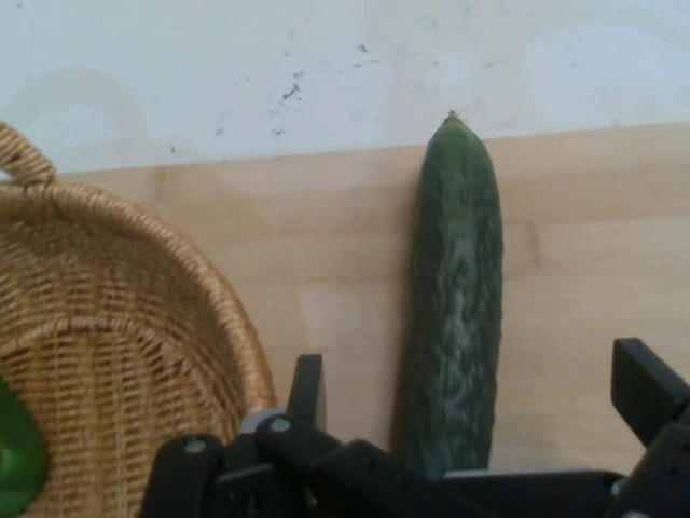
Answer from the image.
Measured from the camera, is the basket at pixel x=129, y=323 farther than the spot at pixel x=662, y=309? Yes
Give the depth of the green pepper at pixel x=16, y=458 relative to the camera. 10.9 in
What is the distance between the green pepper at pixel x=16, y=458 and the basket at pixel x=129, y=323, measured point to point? 3.0 in
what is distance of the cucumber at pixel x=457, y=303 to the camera 10.0 in
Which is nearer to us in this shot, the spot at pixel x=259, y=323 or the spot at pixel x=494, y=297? The spot at pixel x=494, y=297
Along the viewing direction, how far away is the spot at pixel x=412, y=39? 14.5 in
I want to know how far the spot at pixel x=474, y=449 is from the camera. 9.5 in
